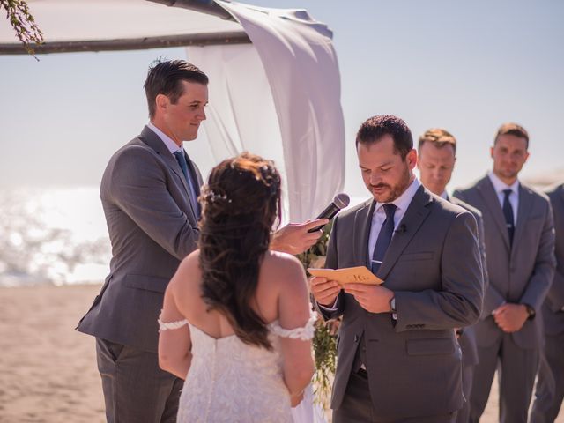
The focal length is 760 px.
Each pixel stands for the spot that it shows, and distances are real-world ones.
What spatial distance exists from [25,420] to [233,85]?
167 inches

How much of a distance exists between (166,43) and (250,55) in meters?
0.57

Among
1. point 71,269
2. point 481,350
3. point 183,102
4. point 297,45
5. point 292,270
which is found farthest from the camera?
point 71,269

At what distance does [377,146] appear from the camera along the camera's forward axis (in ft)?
10.6

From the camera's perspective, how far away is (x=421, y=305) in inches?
121

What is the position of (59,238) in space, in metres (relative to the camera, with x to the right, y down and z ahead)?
(-13.31, 1.61, 45.69)

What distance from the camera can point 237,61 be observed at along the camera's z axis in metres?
5.04

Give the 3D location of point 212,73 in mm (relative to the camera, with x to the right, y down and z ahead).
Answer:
(-460, -917, 5074)

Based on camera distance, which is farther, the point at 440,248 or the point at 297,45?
the point at 297,45

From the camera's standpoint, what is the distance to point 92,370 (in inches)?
405

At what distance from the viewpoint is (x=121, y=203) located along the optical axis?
11.7 feet

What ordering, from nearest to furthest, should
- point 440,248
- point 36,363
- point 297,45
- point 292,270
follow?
point 292,270
point 440,248
point 297,45
point 36,363

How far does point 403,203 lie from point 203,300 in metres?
1.15

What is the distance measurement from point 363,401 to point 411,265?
24.8 inches

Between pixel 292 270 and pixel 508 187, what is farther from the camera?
pixel 508 187

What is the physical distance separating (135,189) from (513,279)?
10.2 ft

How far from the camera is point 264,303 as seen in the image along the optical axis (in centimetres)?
250

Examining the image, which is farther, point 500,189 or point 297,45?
point 500,189

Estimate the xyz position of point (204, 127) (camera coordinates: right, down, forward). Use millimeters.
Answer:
(-519, -560, 5082)

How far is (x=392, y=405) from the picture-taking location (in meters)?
3.18

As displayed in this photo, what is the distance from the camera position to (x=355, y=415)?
3332 millimetres

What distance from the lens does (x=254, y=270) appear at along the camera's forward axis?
2.48 meters

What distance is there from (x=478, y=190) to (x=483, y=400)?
1.52m
